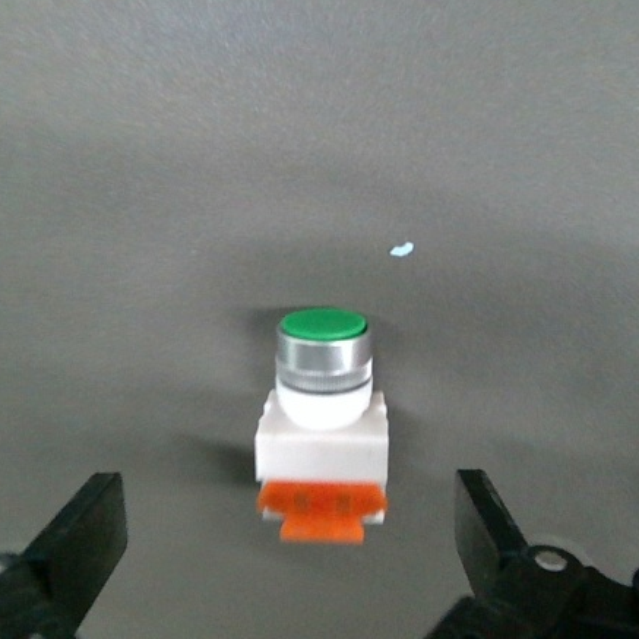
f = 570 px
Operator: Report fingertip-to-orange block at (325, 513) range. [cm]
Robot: 1.0
